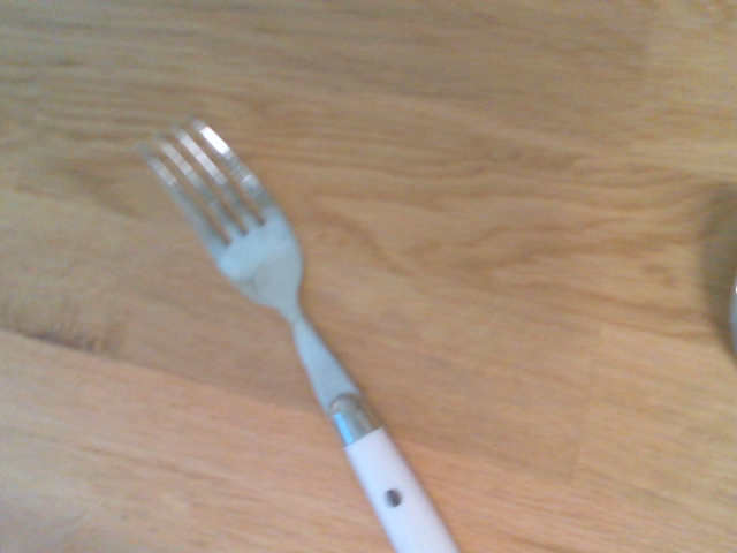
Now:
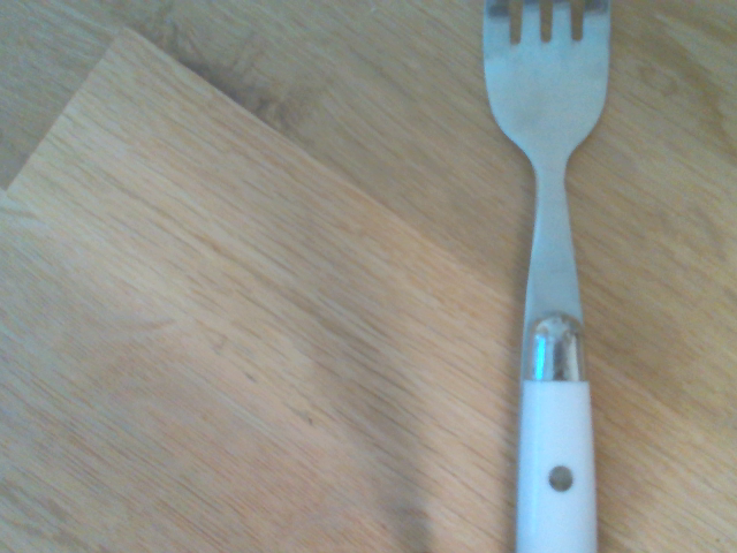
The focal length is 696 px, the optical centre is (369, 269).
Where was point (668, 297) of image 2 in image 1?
[393, 374]
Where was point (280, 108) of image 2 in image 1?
[103, 342]
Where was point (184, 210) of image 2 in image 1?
[68, 434]
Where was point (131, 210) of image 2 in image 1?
[33, 447]
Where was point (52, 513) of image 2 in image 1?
out of view
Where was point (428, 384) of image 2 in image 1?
[268, 489]
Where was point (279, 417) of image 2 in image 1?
[181, 549]
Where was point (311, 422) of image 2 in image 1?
[203, 544]
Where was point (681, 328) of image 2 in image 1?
[408, 392]
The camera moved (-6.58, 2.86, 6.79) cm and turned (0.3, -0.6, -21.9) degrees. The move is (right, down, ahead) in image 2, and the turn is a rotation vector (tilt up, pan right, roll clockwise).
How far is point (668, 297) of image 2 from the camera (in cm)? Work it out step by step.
Match in image 1: (393, 374)
Lens distortion: small
With the camera's turn undone = (393, 374) rotated by (-0.3, 0.6, 21.9) degrees = (359, 380)
Parallax in x = 359 - 668 = -309 px
Pixels from centre = 359 - 369 = -10 px
Depth = (focal length · move right - pixels from centre · move ahead) / parallax = (696 · (-6.58) - (-10) · 6.79) / (-309) = (-4579.68 - (-67.9)) / (-309) = -4511.78 / (-309) = 14.6 cm
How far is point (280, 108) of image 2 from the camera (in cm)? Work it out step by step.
Match in image 1: (103, 342)
Lens distortion: small
With the camera's turn undone = (103, 342) rotated by (-0.3, 0.6, 21.9) degrees = (102, 243)
Parallax in x = 102 - 280 = -178 px
Pixels from centre = 102 - 369 = -267 px
Depth = (focal length · move right - pixels from centre · move ahead) / parallax = (696 · (-6.58) - (-267) · 6.79) / (-178) = (-4579.68 - (-1812.93)) / (-178) = -2766.75 / (-178) = 15.5 cm
